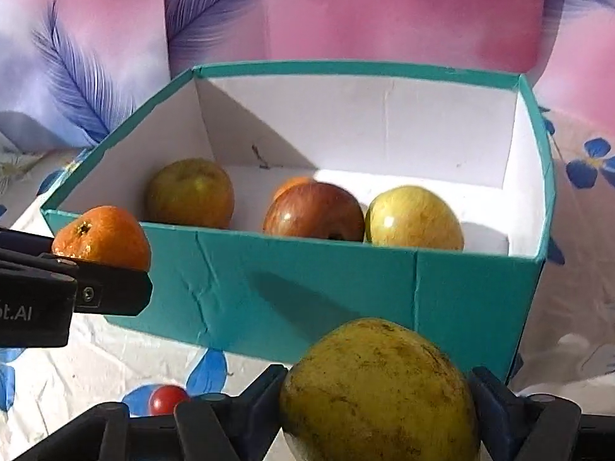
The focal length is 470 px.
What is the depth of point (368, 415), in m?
0.104
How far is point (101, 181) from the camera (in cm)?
28.4
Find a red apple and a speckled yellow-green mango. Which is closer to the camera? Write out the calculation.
Red apple: at (311, 209), depth ≈ 28.6 cm
Speckled yellow-green mango: at (378, 410), depth ≈ 10.5 cm
Comparison: 10.5 < 28.6
Answer: speckled yellow-green mango
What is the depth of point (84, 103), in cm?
45.3
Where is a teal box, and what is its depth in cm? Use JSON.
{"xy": [368, 128], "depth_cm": 38.3}
